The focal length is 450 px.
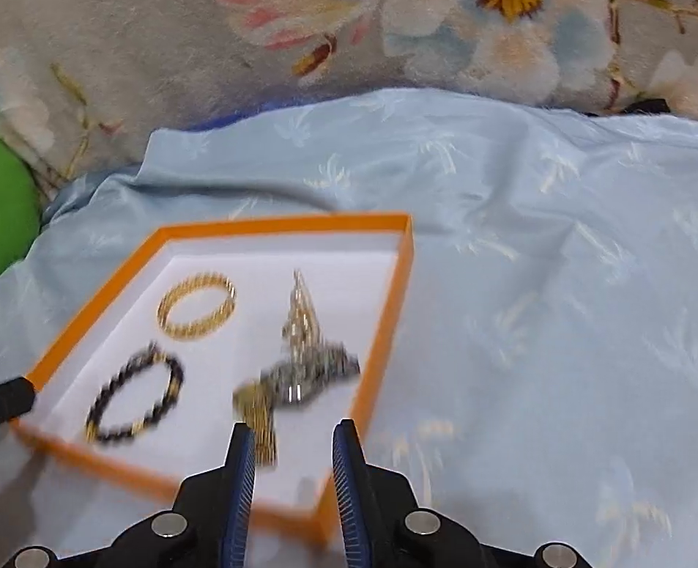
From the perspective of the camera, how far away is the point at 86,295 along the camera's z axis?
1.118ft

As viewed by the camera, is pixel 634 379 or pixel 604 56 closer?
pixel 634 379

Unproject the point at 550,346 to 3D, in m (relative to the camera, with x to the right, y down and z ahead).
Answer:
(0.104, 0.030, 0.217)

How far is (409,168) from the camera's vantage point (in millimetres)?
345

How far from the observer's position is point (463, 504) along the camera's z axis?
0.165 metres

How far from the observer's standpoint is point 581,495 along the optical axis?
6.07 inches

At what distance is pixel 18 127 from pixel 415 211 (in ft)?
1.715

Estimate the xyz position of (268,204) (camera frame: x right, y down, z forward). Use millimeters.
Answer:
(-67, -68, 379)

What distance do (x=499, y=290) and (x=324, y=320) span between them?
0.106 metres

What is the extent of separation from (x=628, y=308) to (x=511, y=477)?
4.92 inches

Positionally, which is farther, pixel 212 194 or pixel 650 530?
pixel 212 194

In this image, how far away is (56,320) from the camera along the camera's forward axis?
1.038 ft

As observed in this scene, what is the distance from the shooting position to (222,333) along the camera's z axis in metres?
0.277

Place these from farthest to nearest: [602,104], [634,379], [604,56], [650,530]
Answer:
[602,104]
[604,56]
[634,379]
[650,530]

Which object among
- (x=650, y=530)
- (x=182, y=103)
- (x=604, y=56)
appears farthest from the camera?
(x=182, y=103)

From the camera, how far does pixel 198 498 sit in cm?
8.1

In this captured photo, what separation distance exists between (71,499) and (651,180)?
43.7cm

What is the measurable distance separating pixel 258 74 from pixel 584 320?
1.228 feet

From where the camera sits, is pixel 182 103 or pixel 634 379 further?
pixel 182 103

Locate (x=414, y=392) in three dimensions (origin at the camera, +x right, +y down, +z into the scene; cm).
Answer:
(3.3, 5.2, 21.7)

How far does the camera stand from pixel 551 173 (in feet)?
0.998

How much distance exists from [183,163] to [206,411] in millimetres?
283

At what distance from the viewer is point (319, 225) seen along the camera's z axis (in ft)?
1.026
